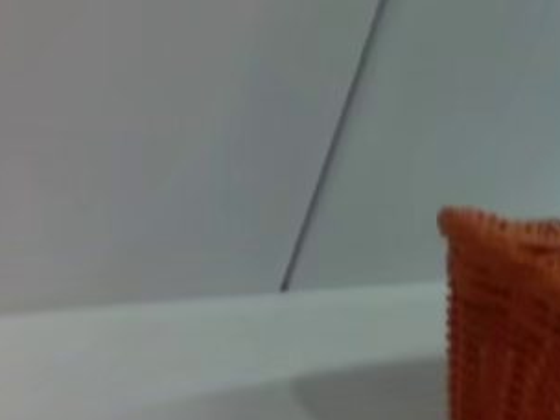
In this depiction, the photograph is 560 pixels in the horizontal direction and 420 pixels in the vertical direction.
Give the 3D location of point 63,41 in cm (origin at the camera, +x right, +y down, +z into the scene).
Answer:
(-8.2, -6.4, 43.5)

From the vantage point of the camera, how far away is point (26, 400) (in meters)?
0.416

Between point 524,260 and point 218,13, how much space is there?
0.176 m

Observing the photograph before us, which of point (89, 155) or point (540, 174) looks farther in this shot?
point (540, 174)

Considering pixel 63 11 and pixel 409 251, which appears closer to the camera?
pixel 63 11

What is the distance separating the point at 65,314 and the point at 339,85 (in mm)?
166

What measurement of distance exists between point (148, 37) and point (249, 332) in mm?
149

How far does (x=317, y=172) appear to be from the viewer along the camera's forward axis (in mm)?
557

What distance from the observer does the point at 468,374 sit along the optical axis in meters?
0.420

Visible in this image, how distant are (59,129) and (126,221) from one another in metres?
0.060

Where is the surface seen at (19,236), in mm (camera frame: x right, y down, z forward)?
(-104, 11, 462)

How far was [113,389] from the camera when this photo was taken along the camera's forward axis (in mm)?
441

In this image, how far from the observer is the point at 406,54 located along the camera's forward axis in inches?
21.97

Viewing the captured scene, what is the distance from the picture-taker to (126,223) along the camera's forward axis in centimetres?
49.4

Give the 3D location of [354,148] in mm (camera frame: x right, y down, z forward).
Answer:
(38, -31, 566)

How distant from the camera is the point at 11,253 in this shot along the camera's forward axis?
463 millimetres

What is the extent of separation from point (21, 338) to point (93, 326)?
3.6 centimetres

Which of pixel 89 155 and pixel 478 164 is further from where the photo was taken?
pixel 478 164

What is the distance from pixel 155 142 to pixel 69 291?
0.074m

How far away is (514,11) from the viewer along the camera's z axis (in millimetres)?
597

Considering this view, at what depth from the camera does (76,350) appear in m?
0.463
